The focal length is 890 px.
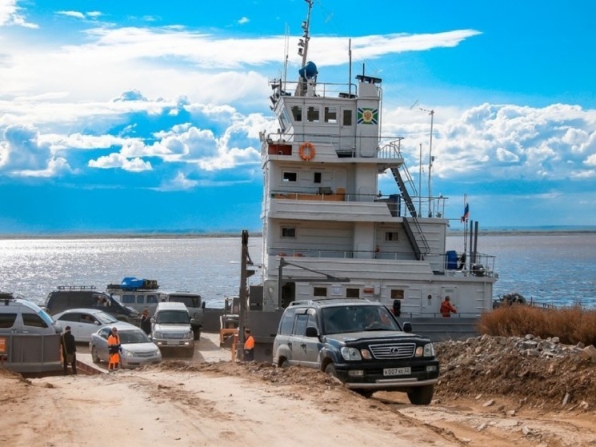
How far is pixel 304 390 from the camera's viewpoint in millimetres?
13437

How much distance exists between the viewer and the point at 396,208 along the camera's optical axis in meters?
36.5

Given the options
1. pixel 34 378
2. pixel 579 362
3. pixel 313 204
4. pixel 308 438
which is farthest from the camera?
pixel 313 204

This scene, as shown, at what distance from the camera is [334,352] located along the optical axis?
1489 cm

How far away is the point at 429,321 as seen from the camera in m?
32.4

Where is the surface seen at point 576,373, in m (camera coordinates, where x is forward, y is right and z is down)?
(15.08, 4.73, 2.55)

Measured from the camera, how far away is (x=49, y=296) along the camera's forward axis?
41.2m

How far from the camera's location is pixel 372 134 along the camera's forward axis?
37124mm

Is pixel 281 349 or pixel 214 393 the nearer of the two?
pixel 214 393

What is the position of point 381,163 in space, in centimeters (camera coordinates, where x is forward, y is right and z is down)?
(3622, 339, -245)

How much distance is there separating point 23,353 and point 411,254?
19.4m

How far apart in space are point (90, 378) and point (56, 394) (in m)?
3.39

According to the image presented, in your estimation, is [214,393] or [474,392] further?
[474,392]

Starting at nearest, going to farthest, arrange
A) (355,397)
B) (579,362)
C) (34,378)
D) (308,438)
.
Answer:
(308,438) < (355,397) < (579,362) < (34,378)

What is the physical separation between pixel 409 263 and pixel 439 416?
21591mm

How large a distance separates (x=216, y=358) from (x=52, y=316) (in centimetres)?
1083

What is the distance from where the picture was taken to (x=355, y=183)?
36.6m

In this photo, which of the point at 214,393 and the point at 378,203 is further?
the point at 378,203

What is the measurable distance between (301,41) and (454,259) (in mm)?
12330

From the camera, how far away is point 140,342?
27690mm

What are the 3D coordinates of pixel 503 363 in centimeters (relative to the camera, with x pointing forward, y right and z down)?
(1687, 391, 266)

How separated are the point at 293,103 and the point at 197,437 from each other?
91.2ft

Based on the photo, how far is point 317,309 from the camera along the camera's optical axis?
1612cm
